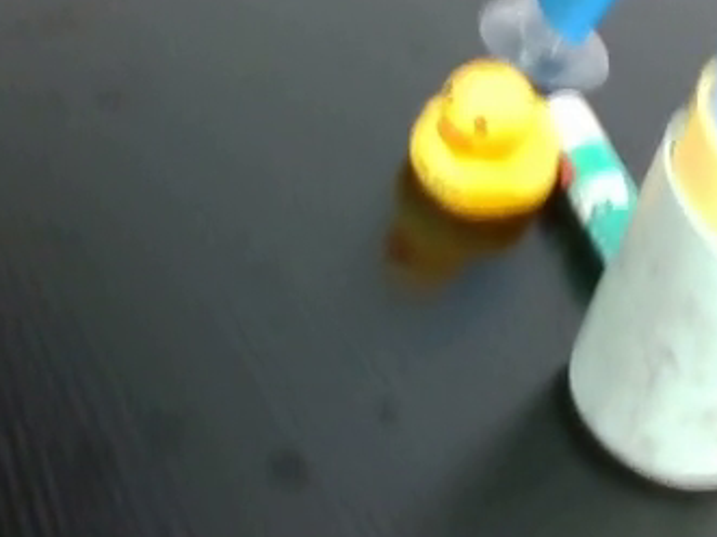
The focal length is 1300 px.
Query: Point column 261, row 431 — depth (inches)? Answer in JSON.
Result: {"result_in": 12.0}
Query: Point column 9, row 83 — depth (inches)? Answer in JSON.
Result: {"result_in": 14.3}
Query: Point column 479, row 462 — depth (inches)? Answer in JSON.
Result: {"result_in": 12.5}
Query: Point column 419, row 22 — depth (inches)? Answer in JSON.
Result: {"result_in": 17.1}
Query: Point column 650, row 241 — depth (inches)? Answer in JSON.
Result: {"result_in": 11.3}
